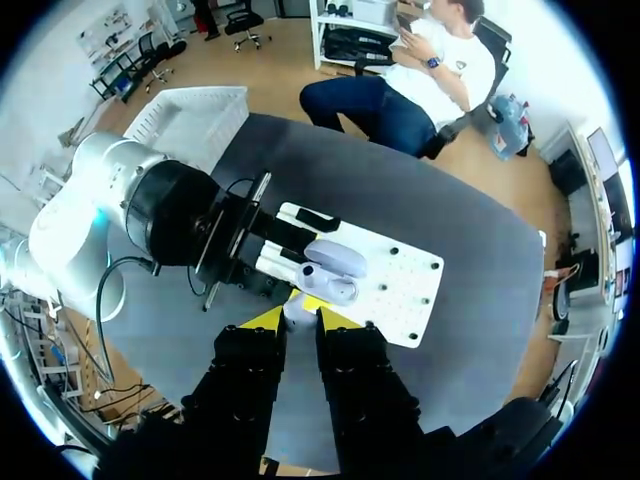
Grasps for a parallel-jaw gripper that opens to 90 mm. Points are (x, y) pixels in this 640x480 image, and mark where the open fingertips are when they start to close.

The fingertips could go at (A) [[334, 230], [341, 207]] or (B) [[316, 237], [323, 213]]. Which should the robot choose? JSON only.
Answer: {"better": "B", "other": "finger_hits_object"}

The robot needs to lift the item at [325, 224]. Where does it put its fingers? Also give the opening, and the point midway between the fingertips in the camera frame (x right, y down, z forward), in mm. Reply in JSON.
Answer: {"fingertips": [[312, 237], [322, 213]], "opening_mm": 42, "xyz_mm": [15, -13, 338]}

